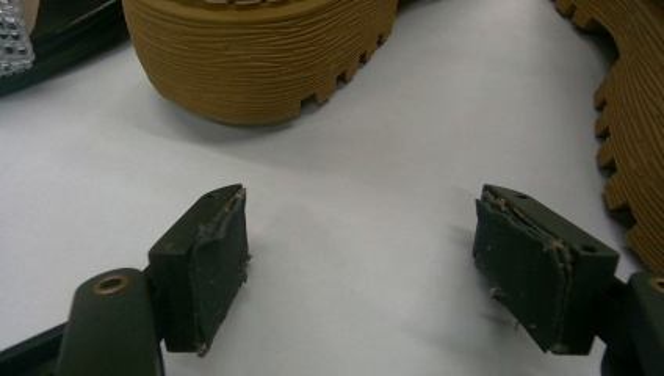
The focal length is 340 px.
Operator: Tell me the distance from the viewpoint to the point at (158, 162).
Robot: The point at (158, 162) sits about 12.7cm away.
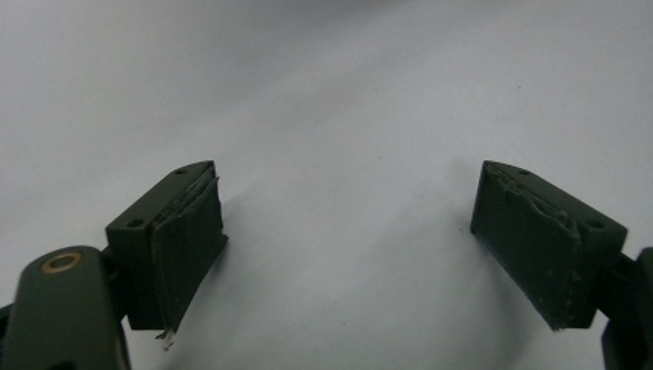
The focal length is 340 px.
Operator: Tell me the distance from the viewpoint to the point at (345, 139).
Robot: The point at (345, 139) sits about 11.8cm away.
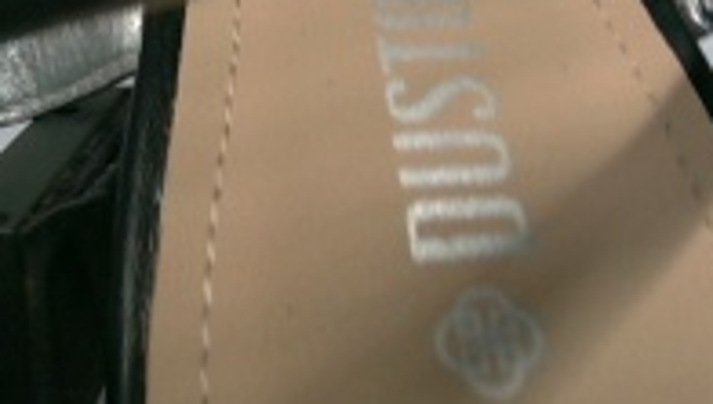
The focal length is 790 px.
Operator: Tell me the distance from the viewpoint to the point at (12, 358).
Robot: The point at (12, 358) sits about 7.0cm away.
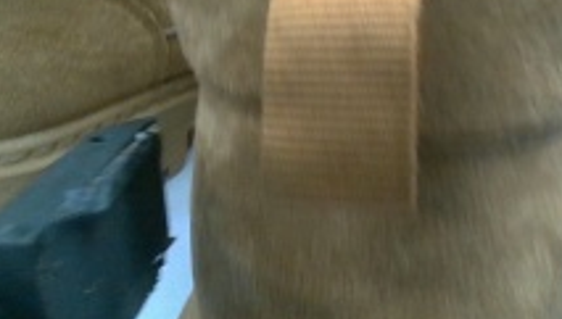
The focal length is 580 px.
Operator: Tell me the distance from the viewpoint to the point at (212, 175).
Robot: The point at (212, 175) sits about 8.9cm away.
